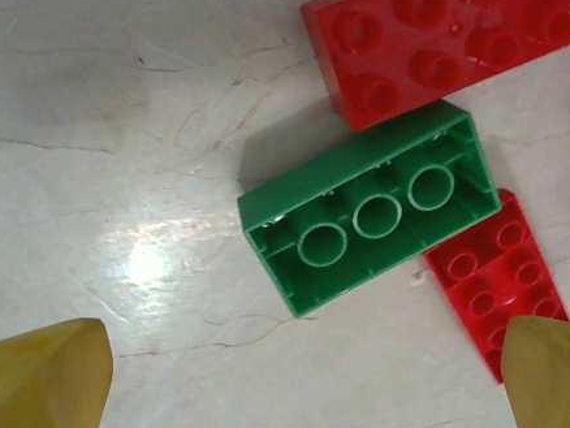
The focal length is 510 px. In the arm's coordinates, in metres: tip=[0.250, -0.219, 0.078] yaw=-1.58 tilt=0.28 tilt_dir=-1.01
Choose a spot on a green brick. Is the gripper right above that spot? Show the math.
Green brick: pixel (405, 185)
Where the gripper would land: (267, 246)
Gap right in the picture ≈ 0.037 m
Gap up in the picture ≈ 0.012 m
Picture right, in the arm's axes = (cos(yaw), sin(yaw)) = (cos(-1.58), sin(-1.58)) = (-0.009, -1.000)
Picture up, in the arm's axes = (-sin(yaw), cos(yaw)) = (1.000, -0.009)
Move = gap right × picture right + gap up × picture up = 0.037 × (-0.009, -1.000) + 0.012 × (1.000, -0.009) = (0.012, -0.037) m
Goal = tip + move = (0.250, -0.219) + (0.012, -0.037) = (0.262, -0.256) m
Distance to move = √(0.012² + (-0.037)²) = 0.039 m
Lined up (within 0.02 m)? 0.039 ≥ 0.02, so no
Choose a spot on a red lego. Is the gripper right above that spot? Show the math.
Red lego: pixel (410, 35)
Where the gripper would land: (267, 246)
Gap right in the picture ≈ 0.037 m
Gap up in the picture ≈ 0.050 m
Picture right, in the arm's axes = (cos(yaw), sin(yaw)) = (cos(-1.58), sin(-1.58)) = (-0.009, -1.000)
Picture up, in the arm's axes = (-sin(yaw), cos(yaw)) = (1.000, -0.009)
Move = gap right × picture right + gap up × picture up = 0.037 × (-0.009, -1.000) + 0.050 × (1.000, -0.009) = (0.050, -0.037) m
Goal = tip + move = (0.250, -0.219) + (0.050, -0.037) = (0.300, -0.256) m
Distance to move = √(0.050² + (-0.037)²) = 0.062 m
Lined up (within 0.02 m)? 0.062 ≥ 0.02, so no
